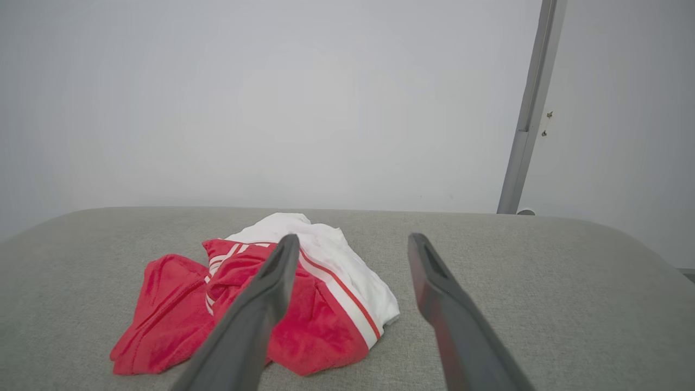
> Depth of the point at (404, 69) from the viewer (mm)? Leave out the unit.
534
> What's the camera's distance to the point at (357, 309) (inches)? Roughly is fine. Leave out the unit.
9
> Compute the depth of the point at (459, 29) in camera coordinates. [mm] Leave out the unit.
498
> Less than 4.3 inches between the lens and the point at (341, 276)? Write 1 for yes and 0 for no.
0
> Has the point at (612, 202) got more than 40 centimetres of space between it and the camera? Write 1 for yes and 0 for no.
1
